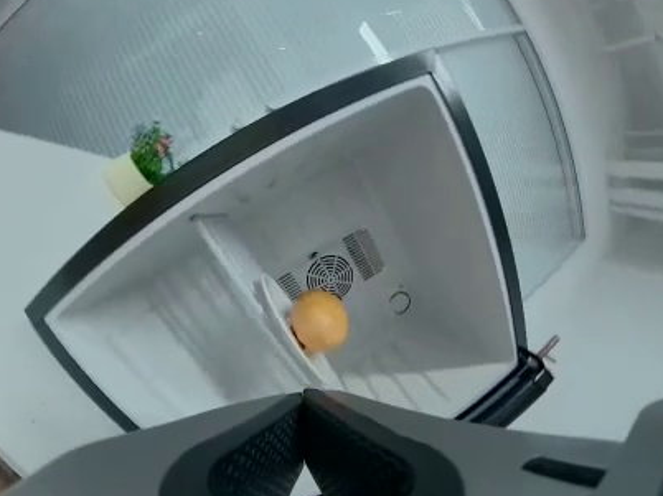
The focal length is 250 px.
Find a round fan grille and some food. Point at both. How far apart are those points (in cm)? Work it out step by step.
Round fan grille: pixel (332, 276), depth: about 41.1 cm
Food: pixel (317, 313), depth: about 25.6 cm
Difference across the image: about 4.3 cm
Depth difference = 41.1 - 25.6 = 15.5 cm
Total distance = sqrt(difference across the image^2 + depth difference^2) = sqrt(4.3^2 + 15.5^2) = 16.1 cm
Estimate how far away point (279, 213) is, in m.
0.38
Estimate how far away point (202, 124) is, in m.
0.58
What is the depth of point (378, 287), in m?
0.43
